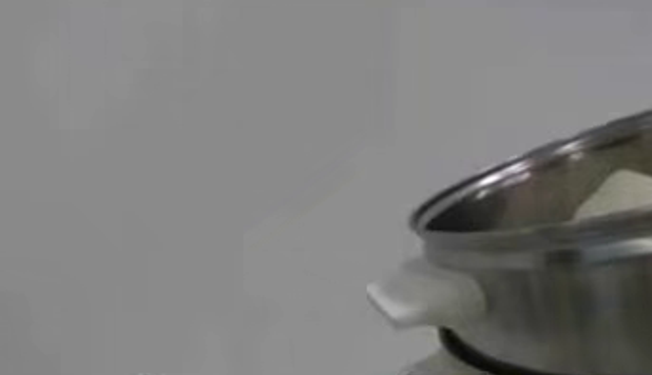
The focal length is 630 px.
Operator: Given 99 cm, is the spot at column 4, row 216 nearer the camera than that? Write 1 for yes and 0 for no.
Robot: 1
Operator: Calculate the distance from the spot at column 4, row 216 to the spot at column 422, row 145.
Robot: roughly 44.2 cm
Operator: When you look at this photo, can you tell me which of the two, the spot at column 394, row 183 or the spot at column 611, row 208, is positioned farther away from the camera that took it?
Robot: the spot at column 394, row 183
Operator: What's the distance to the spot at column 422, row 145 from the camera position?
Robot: roughly 67.0 cm
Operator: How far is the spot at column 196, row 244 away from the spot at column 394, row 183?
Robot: roughly 21.5 cm
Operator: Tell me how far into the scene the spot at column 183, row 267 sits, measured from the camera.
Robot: roughly 64.5 cm
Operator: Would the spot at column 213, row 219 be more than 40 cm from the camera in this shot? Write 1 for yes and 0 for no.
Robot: 1
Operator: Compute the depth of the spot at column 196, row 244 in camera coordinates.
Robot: roughly 64.6 cm
